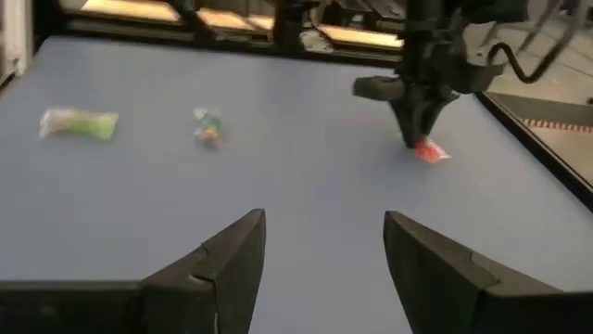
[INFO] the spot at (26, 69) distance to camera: 375 mm
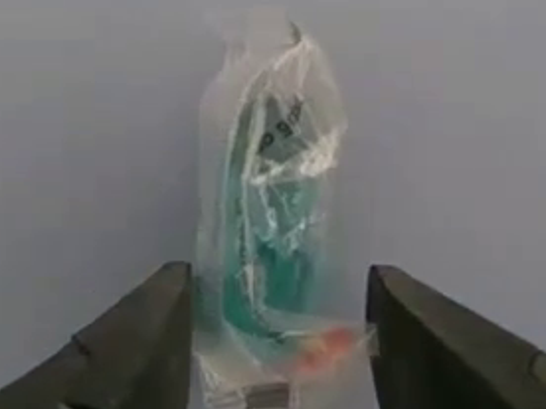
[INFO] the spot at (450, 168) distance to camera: 125 mm
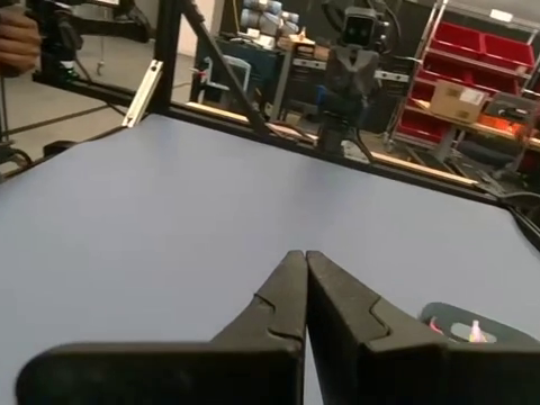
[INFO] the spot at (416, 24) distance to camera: 3902 mm
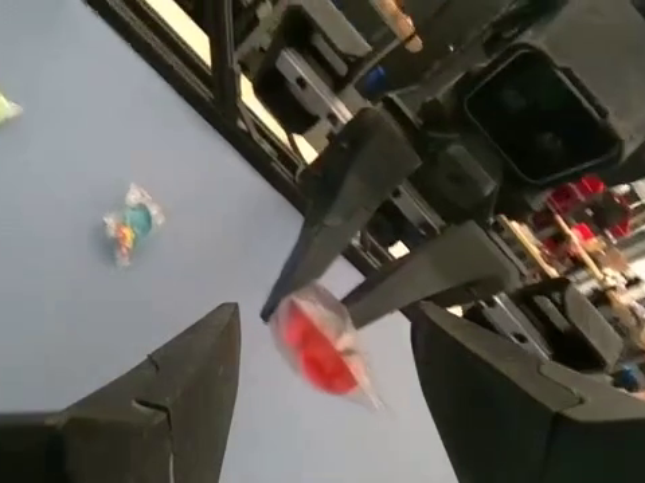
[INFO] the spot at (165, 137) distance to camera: 386 mm
